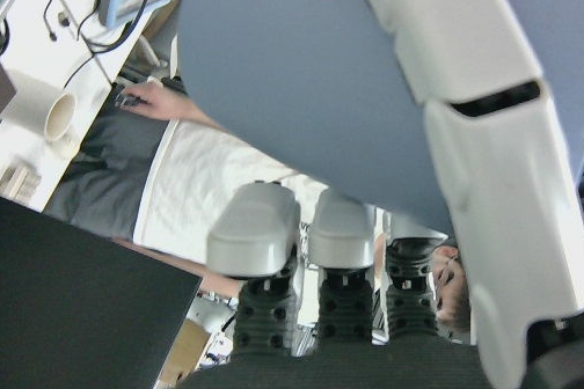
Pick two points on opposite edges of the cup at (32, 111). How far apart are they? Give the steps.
True size ≈ 7.4 cm
Edges: (26, 128), (44, 83)
Size in the image = √((44 − 26)² + (128 − 83)²) = 48 px
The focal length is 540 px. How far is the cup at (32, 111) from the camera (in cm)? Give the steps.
Distance from the camera = focal length × true size ÷ size in the image = 540 × 7.4 ÷ 48 = 83.2 cm
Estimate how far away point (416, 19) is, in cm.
8.2
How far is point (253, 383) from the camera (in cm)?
9.3
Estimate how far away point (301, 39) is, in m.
0.117
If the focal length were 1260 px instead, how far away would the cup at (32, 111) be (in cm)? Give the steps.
Distance from the camera = focal length × true size ÷ size in the image = 1260 × 7.4 ÷ 48 = 194.2 cm
